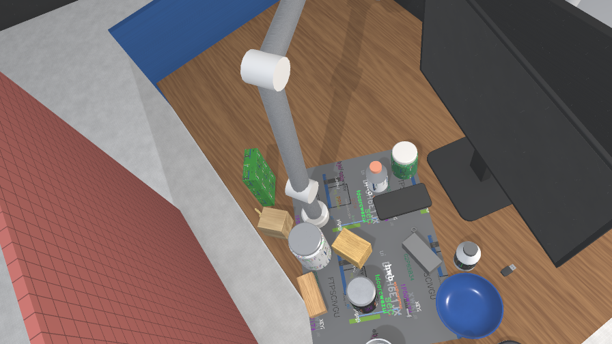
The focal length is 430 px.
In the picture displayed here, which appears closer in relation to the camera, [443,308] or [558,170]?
[558,170]

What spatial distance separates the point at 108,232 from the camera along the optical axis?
44.91 inches

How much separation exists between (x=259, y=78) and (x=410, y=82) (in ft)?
2.483

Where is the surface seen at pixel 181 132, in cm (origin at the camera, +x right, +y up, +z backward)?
(-69.5, 22.3, -238.6)

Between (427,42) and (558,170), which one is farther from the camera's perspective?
(427,42)

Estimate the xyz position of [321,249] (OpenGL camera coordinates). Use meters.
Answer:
(0.036, -0.181, -0.999)

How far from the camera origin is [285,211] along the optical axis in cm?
111.2

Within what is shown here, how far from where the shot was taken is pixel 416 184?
1.146 m

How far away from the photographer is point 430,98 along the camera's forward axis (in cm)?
126.2

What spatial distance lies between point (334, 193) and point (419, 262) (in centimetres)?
29.6

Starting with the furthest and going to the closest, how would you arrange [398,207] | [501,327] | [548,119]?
[398,207] > [501,327] > [548,119]

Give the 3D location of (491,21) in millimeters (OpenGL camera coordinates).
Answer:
(320, 260, -739)

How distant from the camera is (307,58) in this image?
4.667 ft

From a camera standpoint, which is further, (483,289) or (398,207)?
(398,207)

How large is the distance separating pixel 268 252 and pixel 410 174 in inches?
40.21

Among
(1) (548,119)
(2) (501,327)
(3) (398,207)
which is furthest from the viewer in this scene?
(3) (398,207)

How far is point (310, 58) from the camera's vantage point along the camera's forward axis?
1.420 metres

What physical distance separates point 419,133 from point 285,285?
3.280 ft

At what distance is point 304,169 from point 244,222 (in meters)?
1.211

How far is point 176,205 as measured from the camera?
7.172 feet

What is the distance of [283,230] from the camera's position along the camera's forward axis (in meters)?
1.109

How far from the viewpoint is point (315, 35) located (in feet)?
4.790

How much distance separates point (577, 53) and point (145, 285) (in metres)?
1.181
